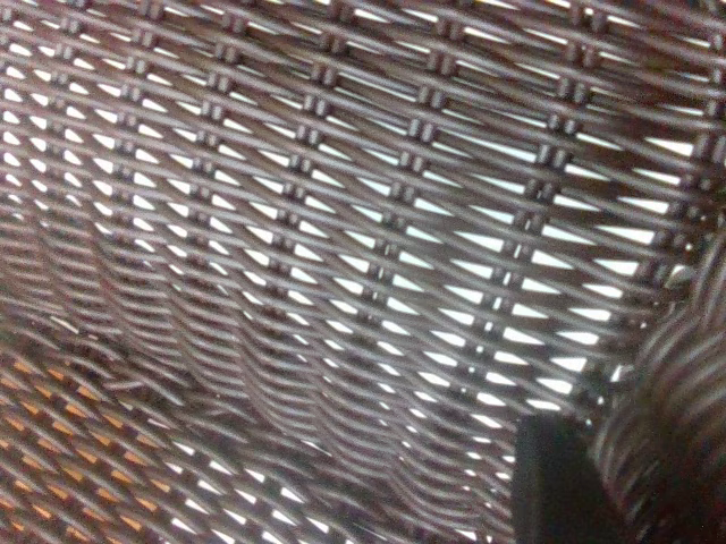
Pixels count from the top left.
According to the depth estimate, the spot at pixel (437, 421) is 169 millimetres from the camera.
